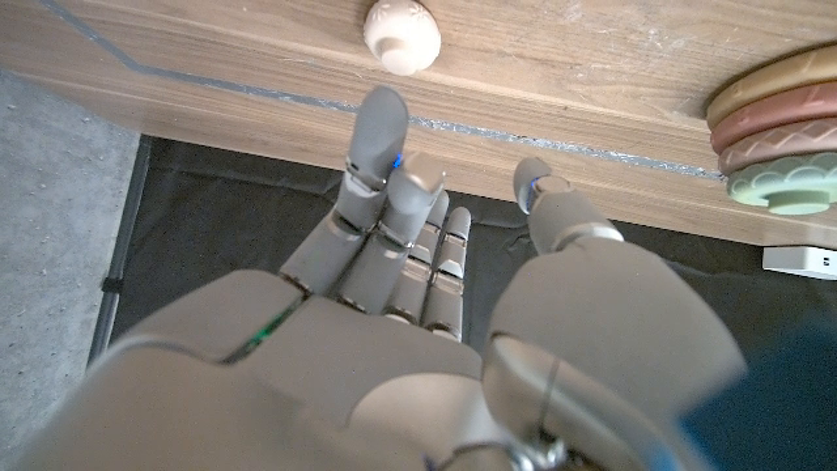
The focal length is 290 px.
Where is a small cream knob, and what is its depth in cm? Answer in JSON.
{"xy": [402, 32], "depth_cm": 18.3}
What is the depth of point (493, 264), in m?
0.574
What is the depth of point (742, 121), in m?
0.192
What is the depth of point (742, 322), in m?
0.610
